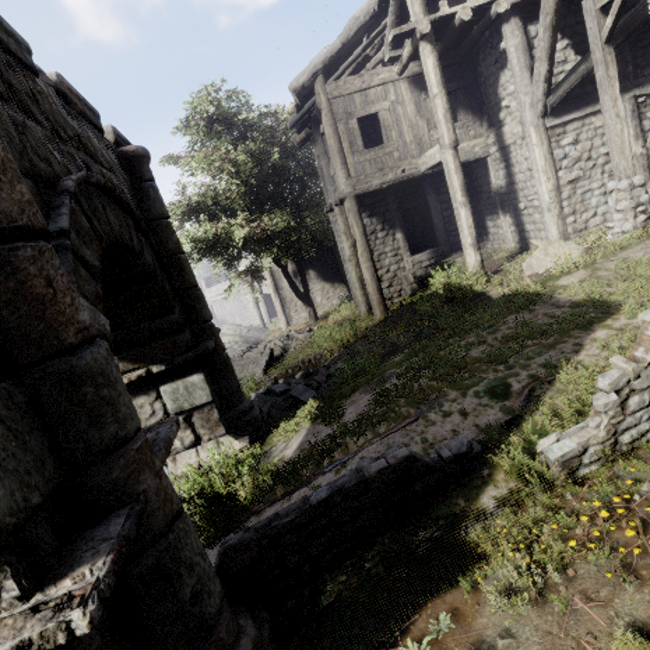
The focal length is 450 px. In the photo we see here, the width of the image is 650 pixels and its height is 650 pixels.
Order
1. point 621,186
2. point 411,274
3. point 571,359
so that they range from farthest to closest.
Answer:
point 411,274, point 621,186, point 571,359

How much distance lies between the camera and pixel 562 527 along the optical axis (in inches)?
128

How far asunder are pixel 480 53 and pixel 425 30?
294 centimetres

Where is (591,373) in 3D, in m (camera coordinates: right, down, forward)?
(2.84, 0.52, 4.47)

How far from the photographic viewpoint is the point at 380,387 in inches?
273

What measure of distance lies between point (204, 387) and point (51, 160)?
418 cm

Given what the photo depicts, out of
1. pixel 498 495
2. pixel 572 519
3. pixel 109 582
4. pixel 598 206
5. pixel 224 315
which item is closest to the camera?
pixel 109 582

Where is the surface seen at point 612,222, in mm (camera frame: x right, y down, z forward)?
(6332, -2243, 9191)

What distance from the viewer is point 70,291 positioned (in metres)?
2.75

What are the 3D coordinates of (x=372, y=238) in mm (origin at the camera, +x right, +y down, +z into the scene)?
(1768, -3113, 15918)

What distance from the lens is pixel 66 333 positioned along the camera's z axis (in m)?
2.61

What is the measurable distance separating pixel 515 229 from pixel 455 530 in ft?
38.1

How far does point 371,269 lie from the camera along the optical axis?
1371 centimetres

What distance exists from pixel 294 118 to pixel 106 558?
1479 cm

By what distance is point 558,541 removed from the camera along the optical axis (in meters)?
3.21

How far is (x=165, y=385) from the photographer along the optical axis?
7.54 meters

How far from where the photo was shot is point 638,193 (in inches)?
342

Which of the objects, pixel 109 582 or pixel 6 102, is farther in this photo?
pixel 6 102

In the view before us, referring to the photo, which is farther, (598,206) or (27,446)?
(598,206)

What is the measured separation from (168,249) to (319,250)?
970 inches

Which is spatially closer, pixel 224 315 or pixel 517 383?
pixel 517 383

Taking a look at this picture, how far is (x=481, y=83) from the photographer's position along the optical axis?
12444 millimetres

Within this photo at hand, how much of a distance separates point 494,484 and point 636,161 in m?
11.2
